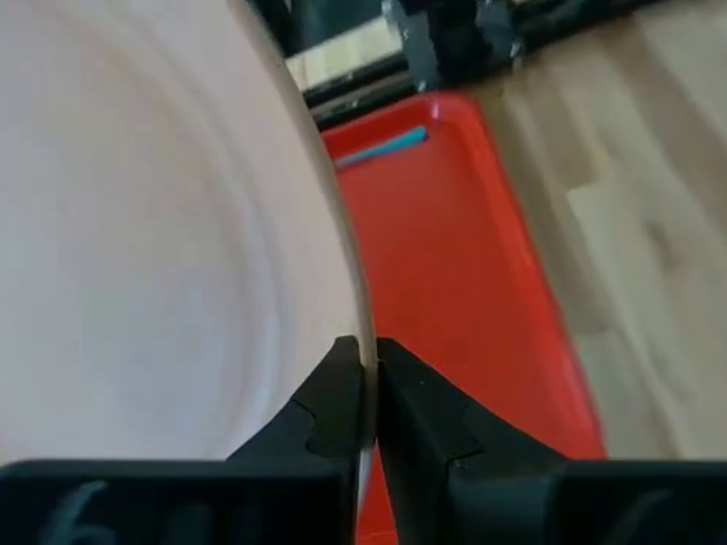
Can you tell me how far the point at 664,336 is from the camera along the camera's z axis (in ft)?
1.295

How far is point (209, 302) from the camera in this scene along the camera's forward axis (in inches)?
5.24

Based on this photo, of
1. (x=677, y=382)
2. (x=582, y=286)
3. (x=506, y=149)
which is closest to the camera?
(x=677, y=382)

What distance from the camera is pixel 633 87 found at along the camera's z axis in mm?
517

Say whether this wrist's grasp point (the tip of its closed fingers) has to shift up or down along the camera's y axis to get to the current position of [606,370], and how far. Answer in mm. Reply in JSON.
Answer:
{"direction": "down", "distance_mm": 57}

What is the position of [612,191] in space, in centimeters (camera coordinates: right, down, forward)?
(22.8, -7.5, 46.8)

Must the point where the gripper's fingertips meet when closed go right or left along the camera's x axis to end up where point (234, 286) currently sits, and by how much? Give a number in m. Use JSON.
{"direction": "left", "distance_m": 0.036}

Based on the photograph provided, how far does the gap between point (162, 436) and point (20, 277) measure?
69 millimetres

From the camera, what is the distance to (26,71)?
4.69 inches

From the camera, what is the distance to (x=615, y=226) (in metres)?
0.452

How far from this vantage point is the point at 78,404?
0.159 meters

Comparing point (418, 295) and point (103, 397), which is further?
point (418, 295)

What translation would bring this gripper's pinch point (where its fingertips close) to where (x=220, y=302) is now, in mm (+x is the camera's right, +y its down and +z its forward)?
(-41, -12, 22)

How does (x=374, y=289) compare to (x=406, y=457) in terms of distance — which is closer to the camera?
(x=406, y=457)

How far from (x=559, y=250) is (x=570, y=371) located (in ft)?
0.403

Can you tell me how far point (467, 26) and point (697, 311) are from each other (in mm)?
382

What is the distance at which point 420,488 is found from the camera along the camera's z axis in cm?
7.0

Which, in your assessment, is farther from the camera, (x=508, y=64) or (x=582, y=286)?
(x=508, y=64)

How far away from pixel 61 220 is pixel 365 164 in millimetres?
482

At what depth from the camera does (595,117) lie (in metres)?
0.515

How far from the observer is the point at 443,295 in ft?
1.557

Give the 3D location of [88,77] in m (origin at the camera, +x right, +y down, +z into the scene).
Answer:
(-0.067, -0.048, 0.115)

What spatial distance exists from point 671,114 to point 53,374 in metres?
0.547

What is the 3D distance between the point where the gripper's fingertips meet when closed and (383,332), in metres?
0.370

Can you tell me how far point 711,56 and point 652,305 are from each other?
275 millimetres

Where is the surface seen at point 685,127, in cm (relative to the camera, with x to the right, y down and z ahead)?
(29.6, -13.4, 47.4)

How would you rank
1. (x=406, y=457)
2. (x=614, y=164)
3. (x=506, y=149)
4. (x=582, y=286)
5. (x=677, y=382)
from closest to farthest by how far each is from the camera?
1. (x=406, y=457)
2. (x=677, y=382)
3. (x=582, y=286)
4. (x=614, y=164)
5. (x=506, y=149)
